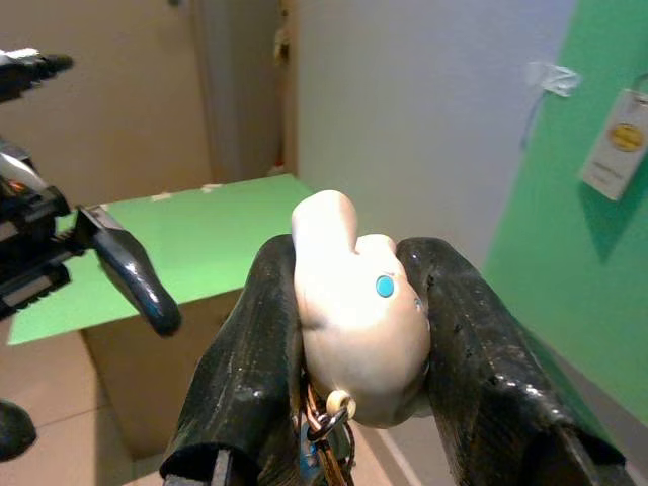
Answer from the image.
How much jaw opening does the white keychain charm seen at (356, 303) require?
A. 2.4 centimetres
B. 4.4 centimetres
A

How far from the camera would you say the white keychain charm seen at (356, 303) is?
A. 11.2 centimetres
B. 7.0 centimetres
B

